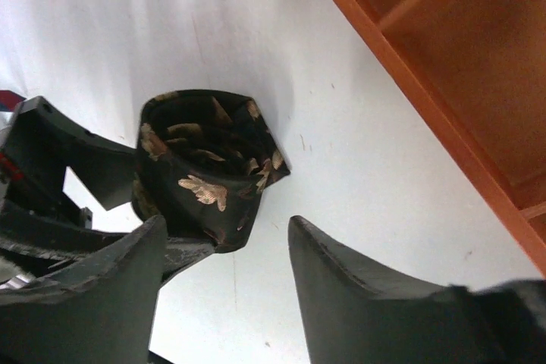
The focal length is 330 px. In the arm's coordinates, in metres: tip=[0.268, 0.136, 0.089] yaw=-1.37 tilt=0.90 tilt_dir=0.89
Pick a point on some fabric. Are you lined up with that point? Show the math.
Fabric: pixel (209, 161)
Where the gripper would land if lowered straight down: (305, 186)
Offset right in the picture ≈ -0.044 m
Offset up in the picture ≈ 0.018 m
Picture right, in the arm's axes = (cos(yaw), sin(yaw)) = (cos(-1.37), sin(-1.37)) = (0.199, -0.980)
Picture up, in the arm's axes = (-sin(yaw), cos(yaw)) = (0.980, 0.199)
Move = offset right × picture right + offset up × picture up = -0.044 × (0.199, -0.980) + 0.018 × (0.980, 0.199) = (0.009, 0.047) m
New position = tip + move = (0.268, 0.136) + (0.009, 0.047) = (0.277, 0.183) m
Distance to move = √(0.009² + 0.047²) = 0.048 m
Lined up (within 0.02 m)? 0.048 ≥ 0.02, so no
